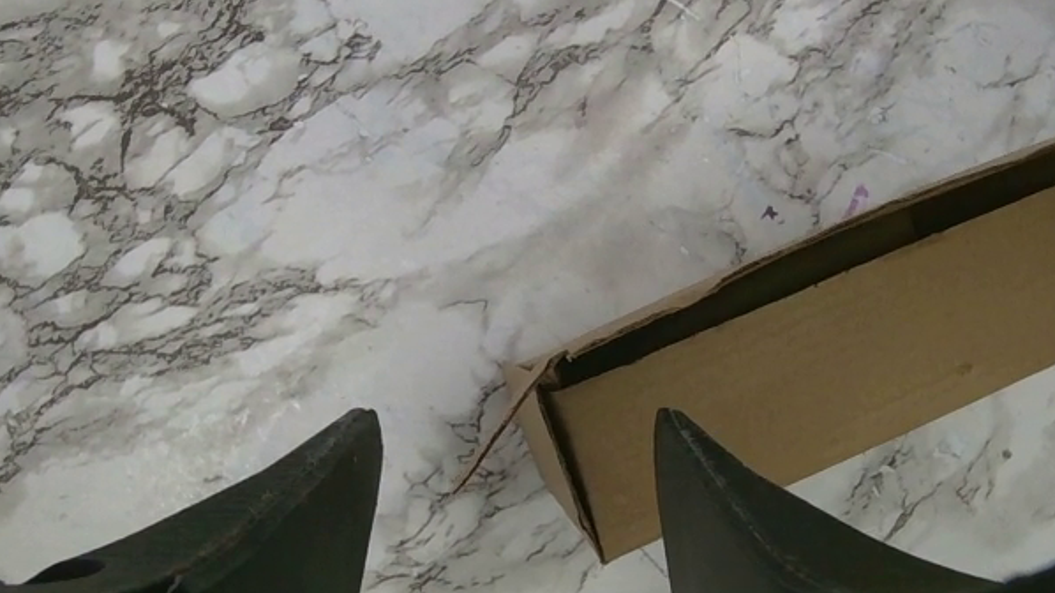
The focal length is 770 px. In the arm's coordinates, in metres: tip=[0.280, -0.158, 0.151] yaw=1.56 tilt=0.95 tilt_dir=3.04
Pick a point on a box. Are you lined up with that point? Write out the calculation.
Box: pixel (895, 316)
Where the gripper would land if it went straight down: (485, 409)
Error right in the image ≈ 0.107 m
Error up in the image ≈ 0.026 m
Image right, in the arm's axes = (cos(yaw), sin(yaw)) = (cos(1.56), sin(1.56)) = (0.011, 1.000)
Image up, in the arm's axes = (-sin(yaw), cos(yaw)) = (-1.000, 0.011)
Move = error right × image right + error up × image up = 0.107 × (0.011, 1.000) + 0.026 × (-1.000, 0.011) = (-0.025, 0.107) m
Target = tip + move = (0.280, -0.158) + (-0.025, 0.107) = (0.255, -0.051) m
Length of the move = √((-0.025)² + 0.107²) = 0.110 m
Lined up (within 0.02 m)? 0.110 ≥ 0.02, so no
